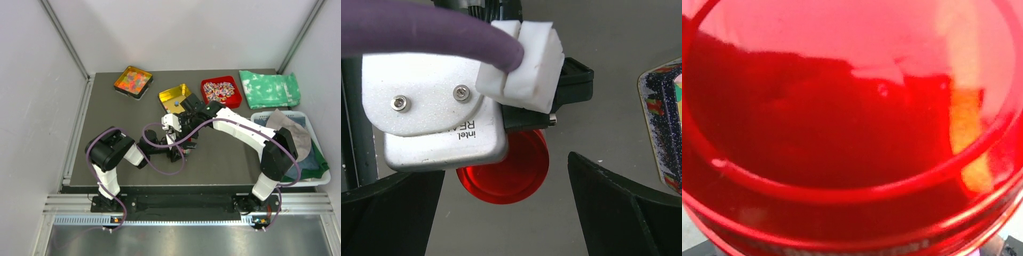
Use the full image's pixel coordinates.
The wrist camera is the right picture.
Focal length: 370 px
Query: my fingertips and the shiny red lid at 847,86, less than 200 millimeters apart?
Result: Yes
